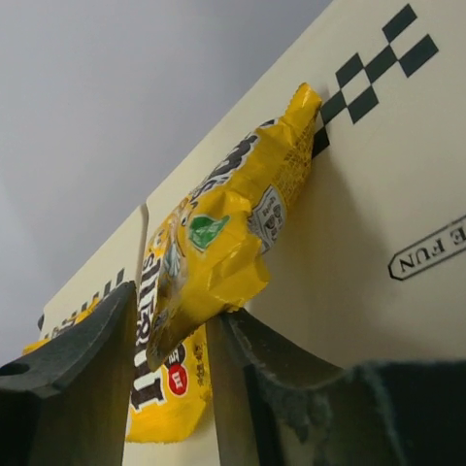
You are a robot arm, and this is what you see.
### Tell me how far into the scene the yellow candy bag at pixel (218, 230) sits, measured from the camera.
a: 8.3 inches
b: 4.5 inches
b

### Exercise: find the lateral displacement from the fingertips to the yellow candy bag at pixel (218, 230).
Right by 0.5 inches

